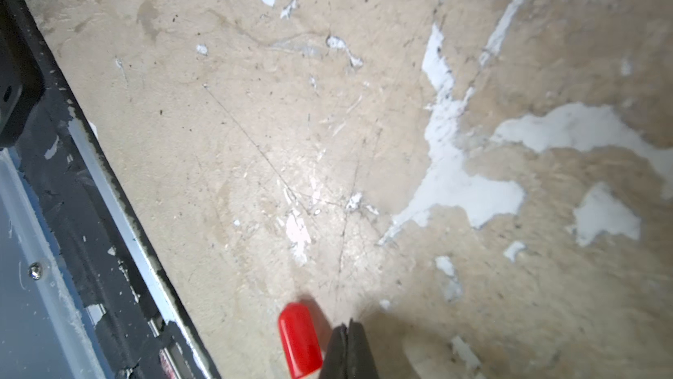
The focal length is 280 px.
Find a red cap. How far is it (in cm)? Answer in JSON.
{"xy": [295, 322], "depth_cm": 10.6}
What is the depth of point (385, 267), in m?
0.099
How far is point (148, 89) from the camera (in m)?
0.143
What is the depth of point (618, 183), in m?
0.076
